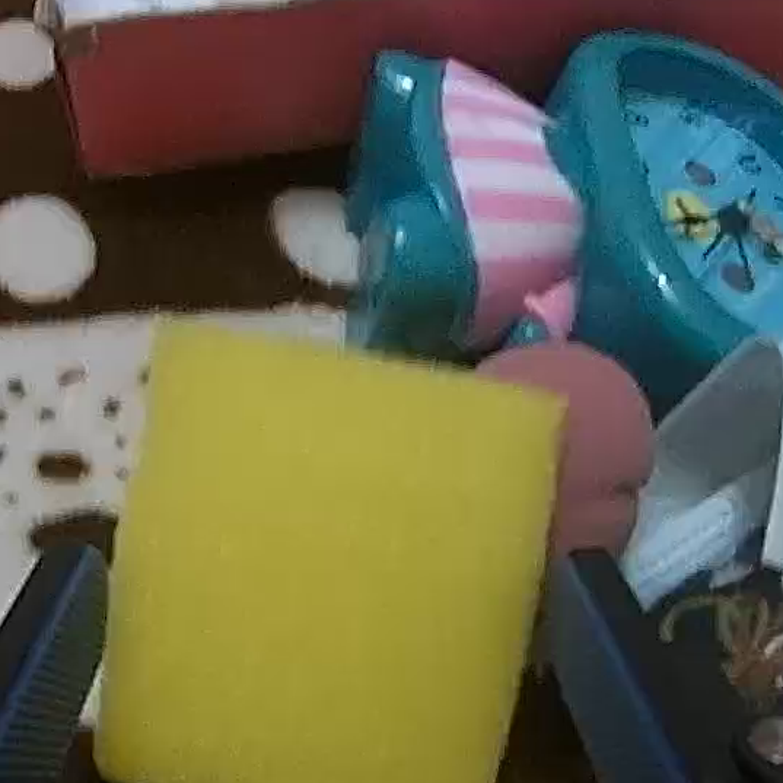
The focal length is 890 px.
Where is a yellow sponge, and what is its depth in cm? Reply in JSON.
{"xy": [330, 541], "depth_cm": 11.0}
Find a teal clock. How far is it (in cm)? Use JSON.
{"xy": [726, 219], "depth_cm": 18.4}
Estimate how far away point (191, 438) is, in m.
0.113
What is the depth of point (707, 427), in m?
0.141
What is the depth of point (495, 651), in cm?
11.0
